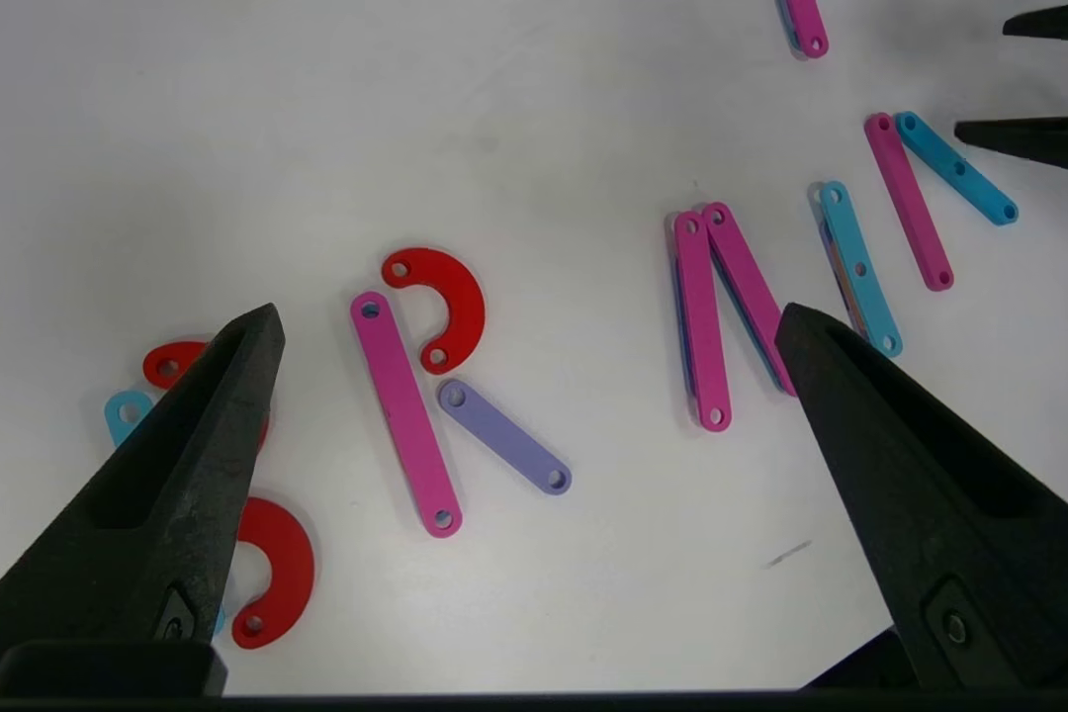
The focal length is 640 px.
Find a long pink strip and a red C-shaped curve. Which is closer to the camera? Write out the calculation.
Long pink strip: pixel (686, 228), depth ~ 37.6 cm
Red C-shaped curve: pixel (269, 530), depth ~ 30.7 cm
Depths: 30.7 < 37.6
Closer to the camera: red C-shaped curve
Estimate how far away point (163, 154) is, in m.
0.32
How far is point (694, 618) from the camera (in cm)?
36.3
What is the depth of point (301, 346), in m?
0.33
